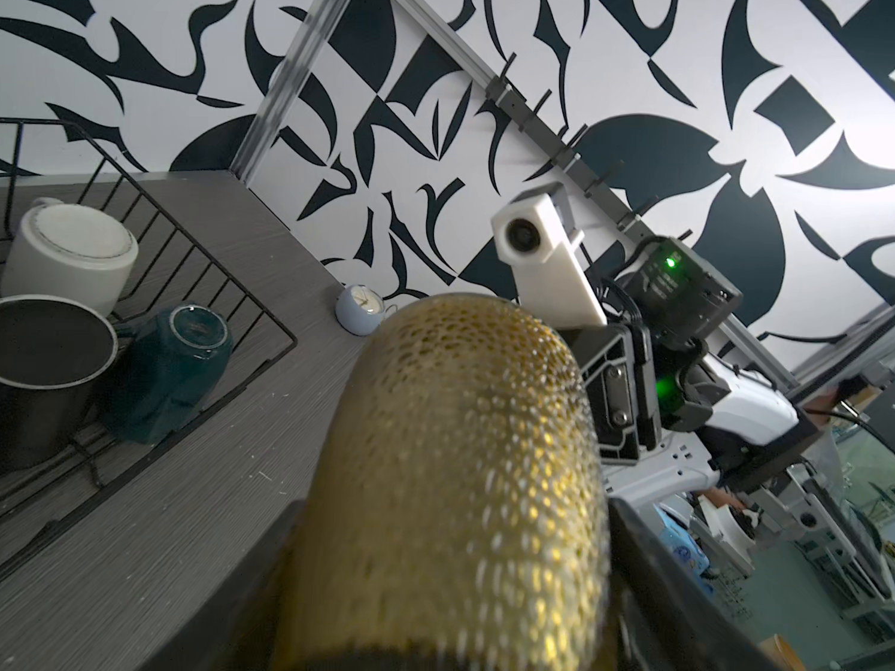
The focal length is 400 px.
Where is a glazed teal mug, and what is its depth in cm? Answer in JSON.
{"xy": [172, 365], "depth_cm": 33.3}
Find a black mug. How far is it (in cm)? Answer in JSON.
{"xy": [33, 348], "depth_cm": 27.2}
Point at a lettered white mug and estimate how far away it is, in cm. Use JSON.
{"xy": [73, 255], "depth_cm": 35.2}
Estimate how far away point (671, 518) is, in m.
0.899
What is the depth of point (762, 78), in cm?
59.5
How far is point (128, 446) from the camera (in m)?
0.380
